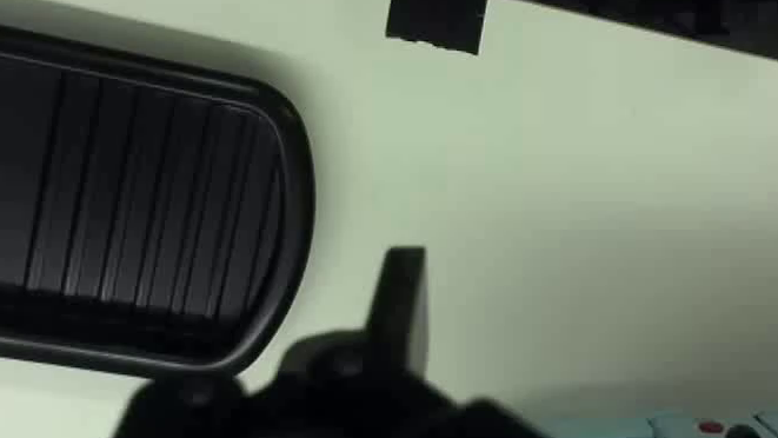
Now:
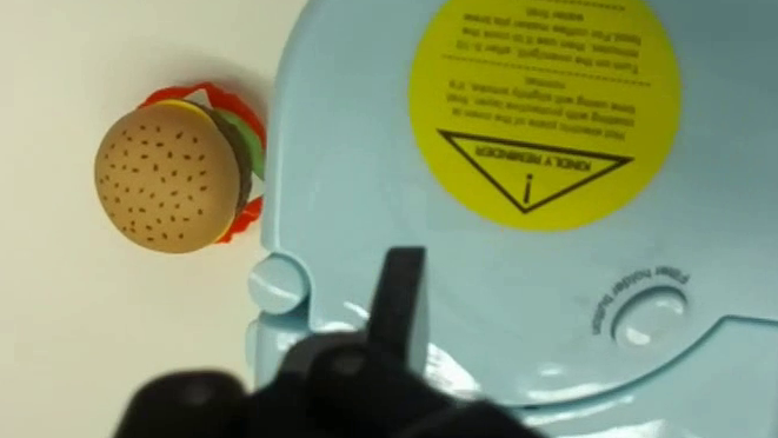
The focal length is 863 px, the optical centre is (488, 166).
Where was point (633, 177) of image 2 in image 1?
out of view
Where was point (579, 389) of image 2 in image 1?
out of view
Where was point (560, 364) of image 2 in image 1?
out of view
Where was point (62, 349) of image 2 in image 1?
out of view
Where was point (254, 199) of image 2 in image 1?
out of view
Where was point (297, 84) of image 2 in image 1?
out of view
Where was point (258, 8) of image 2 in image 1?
out of view
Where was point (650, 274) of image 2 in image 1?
out of view
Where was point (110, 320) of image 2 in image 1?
out of view
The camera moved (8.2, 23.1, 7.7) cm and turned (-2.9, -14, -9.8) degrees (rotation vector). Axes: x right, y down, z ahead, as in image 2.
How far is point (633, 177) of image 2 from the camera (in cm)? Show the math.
In image 1: out of view, so can't triangulate
Depth: about 20.8 cm
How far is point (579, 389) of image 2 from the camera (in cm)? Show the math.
In image 1: out of view, so can't triangulate
Depth: about 21.9 cm
